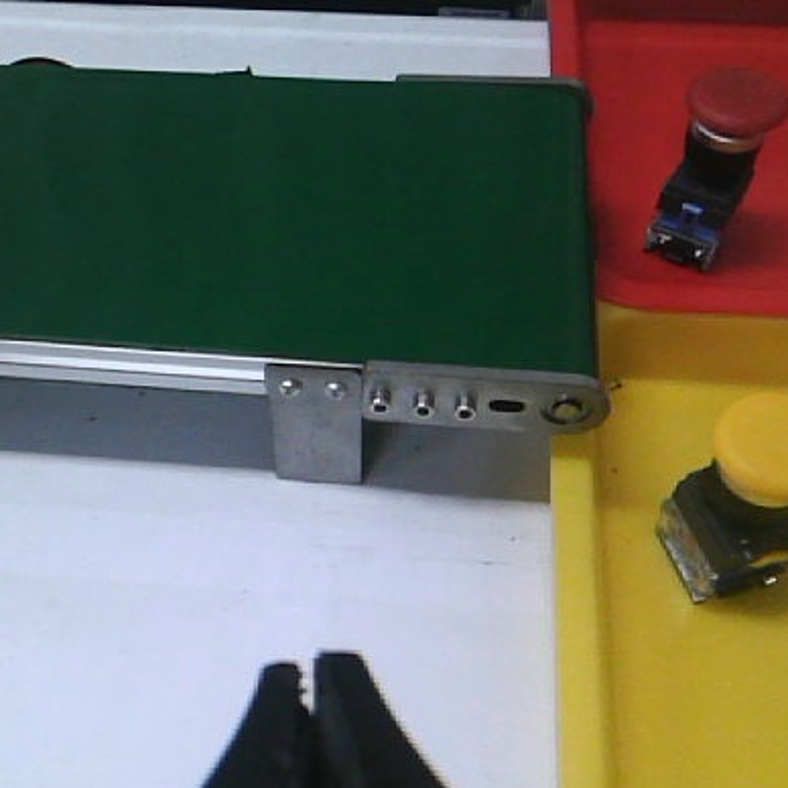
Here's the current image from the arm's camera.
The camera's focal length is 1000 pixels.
Q1. Annotating this image, I draw a line starting at the gripper and ending at the yellow button at (780, 447). Does it head right or left?
A1. Right.

Q2. Is the statement 'the yellow button at (780, 447) is to the left of the gripper, as the camera sees it' true or false?
A2. False.

